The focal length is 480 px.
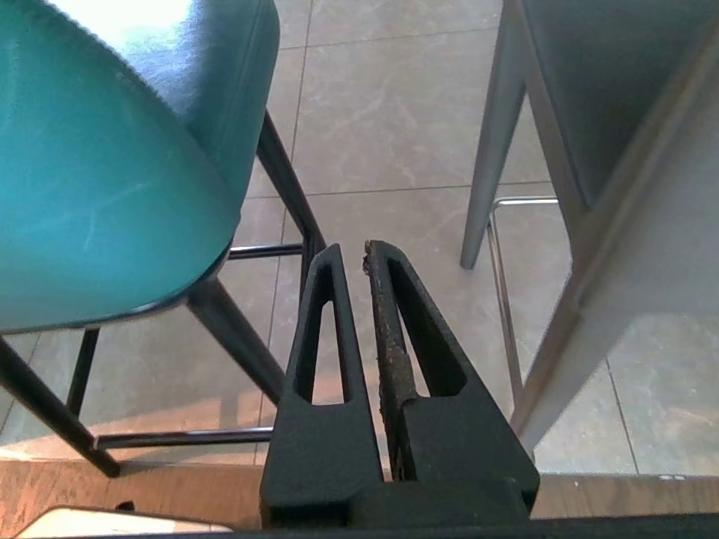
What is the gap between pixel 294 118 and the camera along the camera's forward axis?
128.9cm

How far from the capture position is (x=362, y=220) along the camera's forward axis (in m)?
1.079

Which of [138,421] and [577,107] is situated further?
[138,421]

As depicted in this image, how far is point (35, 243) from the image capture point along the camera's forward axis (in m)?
0.242

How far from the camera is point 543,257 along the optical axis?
988 mm

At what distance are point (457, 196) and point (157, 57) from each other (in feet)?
2.588

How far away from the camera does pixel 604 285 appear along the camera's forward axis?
0.304 metres

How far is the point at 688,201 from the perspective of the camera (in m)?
0.237

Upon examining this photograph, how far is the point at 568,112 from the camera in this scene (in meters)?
0.376

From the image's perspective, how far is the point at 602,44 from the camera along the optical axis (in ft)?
1.352

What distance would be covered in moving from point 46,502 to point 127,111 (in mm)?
867

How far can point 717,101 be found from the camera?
7.62 inches

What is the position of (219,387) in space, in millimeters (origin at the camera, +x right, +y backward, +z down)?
(-264, -888, 222)

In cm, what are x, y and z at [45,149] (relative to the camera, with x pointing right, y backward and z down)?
(-13.7, -20.0, -5.3)

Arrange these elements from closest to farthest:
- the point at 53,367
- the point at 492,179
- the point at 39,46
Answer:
the point at 39,46 < the point at 492,179 < the point at 53,367

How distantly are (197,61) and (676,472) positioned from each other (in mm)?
854

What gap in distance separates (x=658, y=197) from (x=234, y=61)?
0.339m

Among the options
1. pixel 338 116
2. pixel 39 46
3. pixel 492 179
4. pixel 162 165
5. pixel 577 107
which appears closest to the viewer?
pixel 39 46

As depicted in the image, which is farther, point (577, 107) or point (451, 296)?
point (451, 296)

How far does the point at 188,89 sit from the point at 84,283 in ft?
0.595

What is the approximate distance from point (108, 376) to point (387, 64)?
1.088m

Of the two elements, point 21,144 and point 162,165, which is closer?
point 21,144

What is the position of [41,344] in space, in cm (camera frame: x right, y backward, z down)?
(-68.0, -97.8, 16.1)
